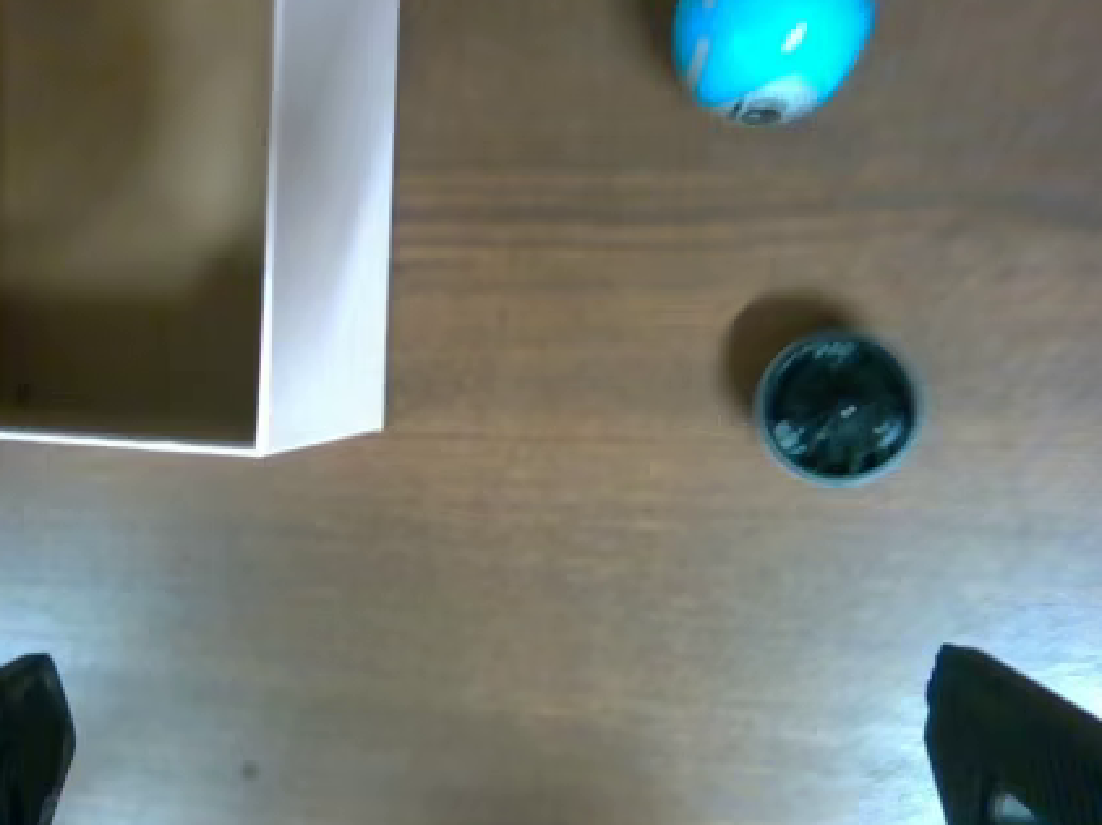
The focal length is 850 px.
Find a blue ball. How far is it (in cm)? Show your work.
Location: (776, 11)
Opposite edges: (675, 24), (870, 24)
Size in the image = 870 − 675 = 195 px
Real size ≈ 5.8 cm
Depth = focal length × real size / size in the image = 850 × 5.8 / 195 = 25.3 cm
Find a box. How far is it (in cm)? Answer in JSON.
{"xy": [79, 103], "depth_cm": 36.7}
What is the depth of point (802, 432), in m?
0.283
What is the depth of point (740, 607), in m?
0.313
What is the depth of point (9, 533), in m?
0.386
